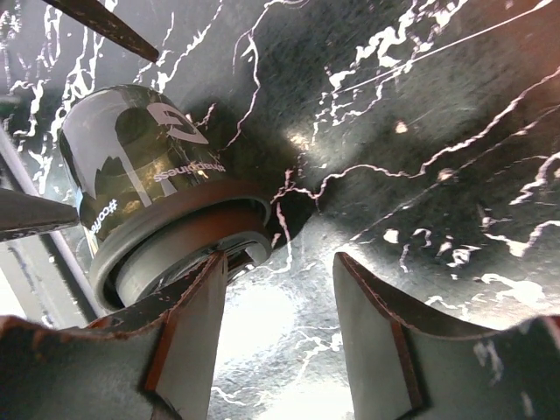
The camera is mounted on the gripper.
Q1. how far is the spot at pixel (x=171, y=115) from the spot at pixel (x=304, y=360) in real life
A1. 15.5 cm.

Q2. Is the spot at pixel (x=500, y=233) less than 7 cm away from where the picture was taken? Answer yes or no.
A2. No.

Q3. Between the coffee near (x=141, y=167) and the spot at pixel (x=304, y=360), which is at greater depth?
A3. The spot at pixel (x=304, y=360).

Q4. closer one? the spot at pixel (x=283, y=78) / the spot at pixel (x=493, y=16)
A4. The spot at pixel (x=493, y=16).

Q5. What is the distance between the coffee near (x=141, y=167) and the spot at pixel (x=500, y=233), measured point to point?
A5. 14.9 cm.

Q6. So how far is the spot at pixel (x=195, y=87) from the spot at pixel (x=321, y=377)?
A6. 18.5 cm.

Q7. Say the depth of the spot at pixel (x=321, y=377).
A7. 19.8 cm.

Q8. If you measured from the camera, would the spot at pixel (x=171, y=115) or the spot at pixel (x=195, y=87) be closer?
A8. The spot at pixel (x=171, y=115).

